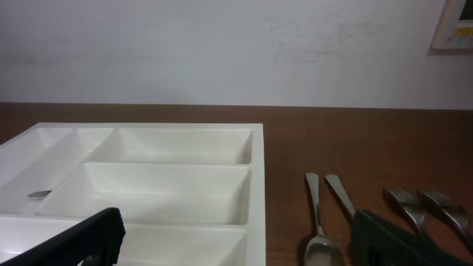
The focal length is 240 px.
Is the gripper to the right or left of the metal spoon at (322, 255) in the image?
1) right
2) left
2
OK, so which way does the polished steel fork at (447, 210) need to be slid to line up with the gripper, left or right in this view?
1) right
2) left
2
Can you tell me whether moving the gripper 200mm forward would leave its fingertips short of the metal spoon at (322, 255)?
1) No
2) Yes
1
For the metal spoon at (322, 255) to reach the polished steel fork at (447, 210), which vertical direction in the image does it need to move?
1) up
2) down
1
